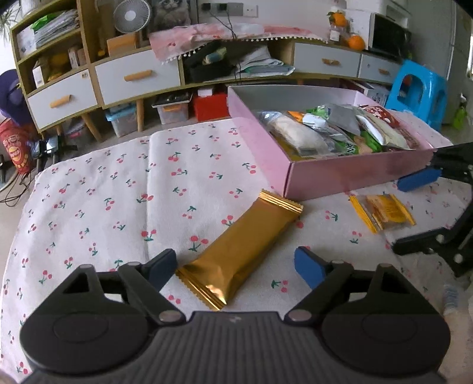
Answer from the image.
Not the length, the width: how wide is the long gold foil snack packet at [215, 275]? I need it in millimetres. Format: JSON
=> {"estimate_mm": 34}
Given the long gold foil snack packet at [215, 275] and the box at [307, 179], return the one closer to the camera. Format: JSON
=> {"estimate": "long gold foil snack packet"}
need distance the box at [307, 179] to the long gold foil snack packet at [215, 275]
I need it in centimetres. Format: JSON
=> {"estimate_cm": 10}
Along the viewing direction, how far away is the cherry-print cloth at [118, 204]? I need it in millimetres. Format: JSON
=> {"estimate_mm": 194}
